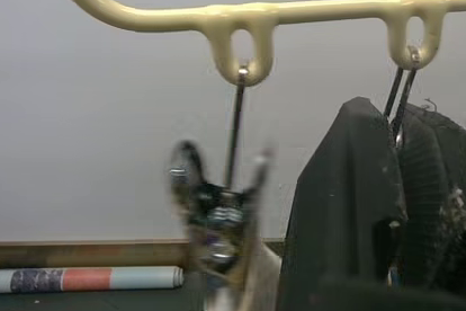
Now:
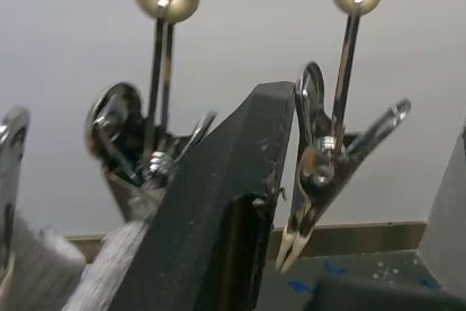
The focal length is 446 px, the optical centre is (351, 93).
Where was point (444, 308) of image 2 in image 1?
on the gripper
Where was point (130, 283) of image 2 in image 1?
on the gripper
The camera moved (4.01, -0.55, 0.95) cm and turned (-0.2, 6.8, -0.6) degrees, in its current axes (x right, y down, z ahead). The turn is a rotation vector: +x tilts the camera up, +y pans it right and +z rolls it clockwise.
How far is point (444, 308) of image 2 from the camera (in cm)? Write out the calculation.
Same point in image 1: it moves with the camera, so can't triangulate
Estimated depth ~ 5.4 cm
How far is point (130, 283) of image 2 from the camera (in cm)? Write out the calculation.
Same point in image 1: it moves with the camera, so can't triangulate
Estimated depth ~ 5.6 cm
